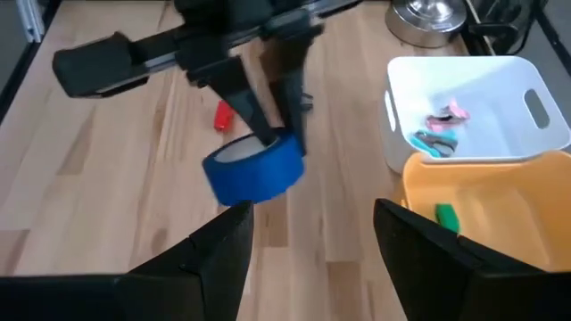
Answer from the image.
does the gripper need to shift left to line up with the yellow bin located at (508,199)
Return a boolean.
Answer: false
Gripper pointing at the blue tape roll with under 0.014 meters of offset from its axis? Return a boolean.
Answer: false
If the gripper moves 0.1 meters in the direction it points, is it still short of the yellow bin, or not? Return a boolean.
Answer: true
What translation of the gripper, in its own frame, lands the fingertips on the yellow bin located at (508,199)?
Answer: right by 0.271 meters / down by 0.122 meters / forward by 0.232 meters
